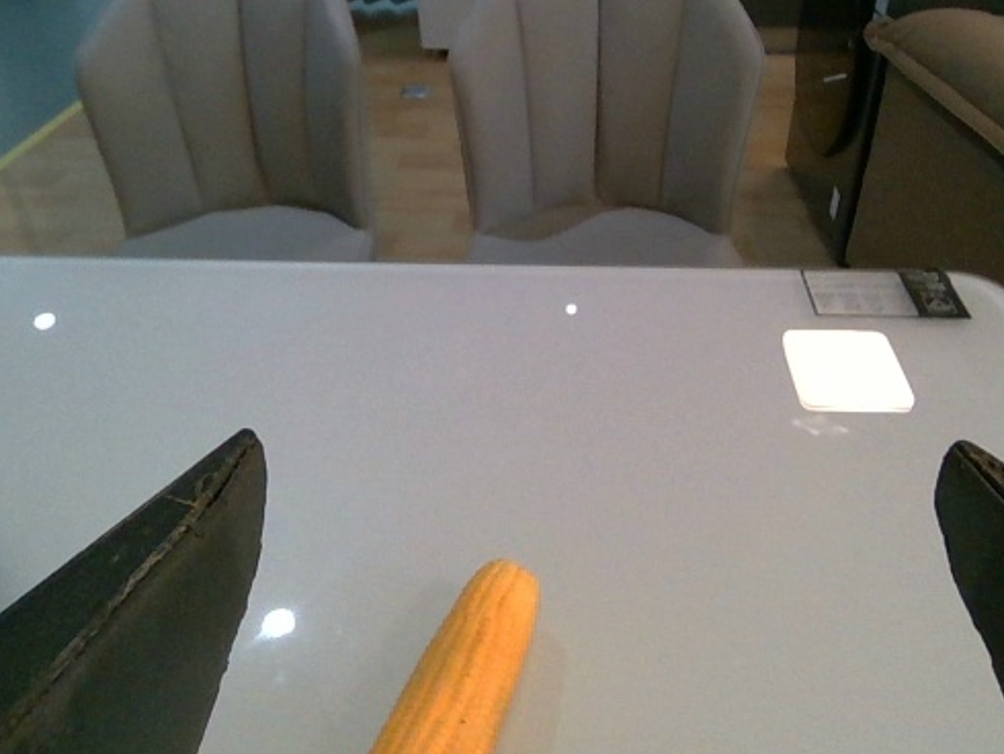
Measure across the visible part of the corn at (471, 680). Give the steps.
Real span ≈ 4.7 cm
Edges: (424, 654), (510, 701)
Span in pixels = √((510 - 424)² + (701 - 654)²) = 98 px
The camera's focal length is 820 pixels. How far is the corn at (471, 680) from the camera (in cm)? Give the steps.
Distance = focal length · real span / span in pixels = 820 · 4.7 / 98 = 39.3 cm
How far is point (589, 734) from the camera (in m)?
0.411
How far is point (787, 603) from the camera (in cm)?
48.1
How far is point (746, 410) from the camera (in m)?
0.627
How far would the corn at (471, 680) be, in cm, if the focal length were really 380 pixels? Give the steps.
Distance = focal length · real span / span in pixels = 380 · 4.7 / 98 = 18.2 cm
